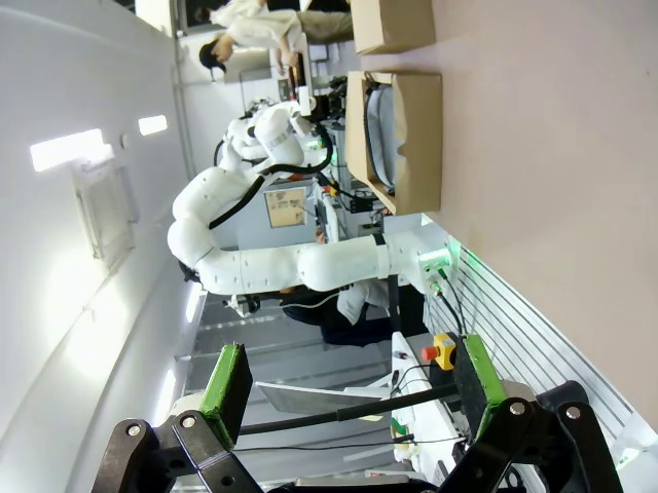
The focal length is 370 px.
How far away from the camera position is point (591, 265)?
0.302 m

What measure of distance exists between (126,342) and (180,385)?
0.988 m

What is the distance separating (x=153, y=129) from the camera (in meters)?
3.963

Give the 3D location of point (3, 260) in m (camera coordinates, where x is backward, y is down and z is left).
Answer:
(-1.456, 0.037, 1.730)

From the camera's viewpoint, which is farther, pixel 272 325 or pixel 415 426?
pixel 272 325

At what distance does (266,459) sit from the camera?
3.099 m

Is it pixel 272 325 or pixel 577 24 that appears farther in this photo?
pixel 272 325

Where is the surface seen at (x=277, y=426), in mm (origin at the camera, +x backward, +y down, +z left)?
(-627, 314, 94)

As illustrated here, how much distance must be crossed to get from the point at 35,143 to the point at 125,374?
196.7 centimetres

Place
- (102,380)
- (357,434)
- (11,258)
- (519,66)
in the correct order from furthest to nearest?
(357,434)
(102,380)
(11,258)
(519,66)

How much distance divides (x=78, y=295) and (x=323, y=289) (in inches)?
85.14

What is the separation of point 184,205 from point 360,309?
7.047ft

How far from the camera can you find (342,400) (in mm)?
968

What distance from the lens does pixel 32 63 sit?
1631 millimetres

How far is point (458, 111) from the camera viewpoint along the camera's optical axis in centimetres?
51.3

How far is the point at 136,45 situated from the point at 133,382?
3.533 m

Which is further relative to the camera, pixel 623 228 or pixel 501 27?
pixel 501 27

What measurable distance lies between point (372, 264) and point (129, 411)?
280.5 cm

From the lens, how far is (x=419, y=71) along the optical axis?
61.4cm

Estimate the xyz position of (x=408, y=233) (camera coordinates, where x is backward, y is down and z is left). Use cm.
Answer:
(-95.2, -5.1, -20.4)

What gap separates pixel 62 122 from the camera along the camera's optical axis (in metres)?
2.080

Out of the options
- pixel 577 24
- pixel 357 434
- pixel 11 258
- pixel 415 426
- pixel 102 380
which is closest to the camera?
pixel 577 24

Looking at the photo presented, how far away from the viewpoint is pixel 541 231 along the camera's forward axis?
1.242 feet
